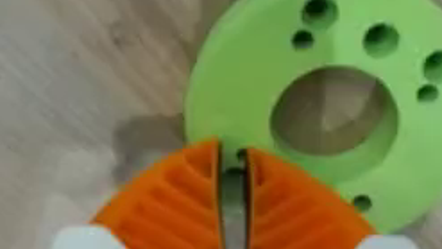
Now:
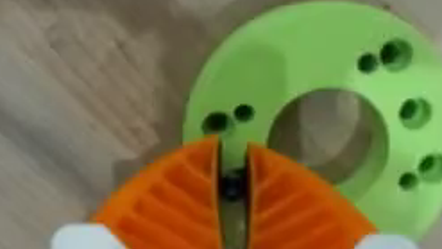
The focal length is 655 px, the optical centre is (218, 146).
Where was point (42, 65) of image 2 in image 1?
[104, 61]
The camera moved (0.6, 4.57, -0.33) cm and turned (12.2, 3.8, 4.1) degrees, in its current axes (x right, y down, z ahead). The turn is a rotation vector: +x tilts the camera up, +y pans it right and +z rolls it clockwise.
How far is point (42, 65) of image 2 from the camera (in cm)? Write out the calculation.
Match in image 1: (104, 61)
Lens distortion: small
Corrected for the turn = (104, 61) rotated by (-12.2, -3.8, -4.1) degrees = (58, 211)
Disparity in y = 211 - 65 = 146 px
Pixels from centre = 211 - 146 = 65 px
Depth = (focal length * move down - pixels from centre * move ahead) / disparity = (655 * 4.57 - 65 * (-0.33)) / 146 = (2993.35 - (-21.45)) / 146 = 3014.8 / 146 = 20.6 cm
